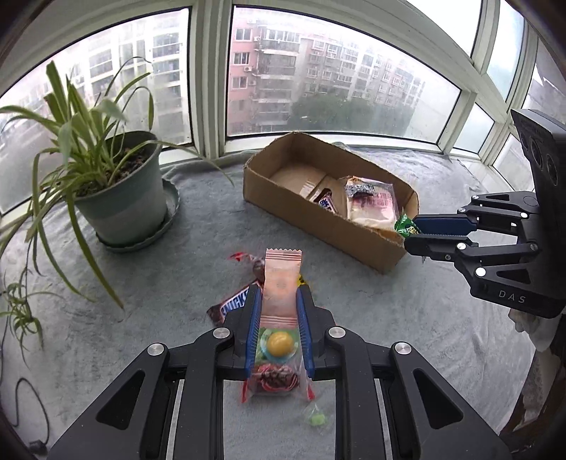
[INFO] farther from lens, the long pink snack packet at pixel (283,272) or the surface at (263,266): surface at (263,266)
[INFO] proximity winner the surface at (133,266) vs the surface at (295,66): surface at (133,266)
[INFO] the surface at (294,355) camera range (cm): 21
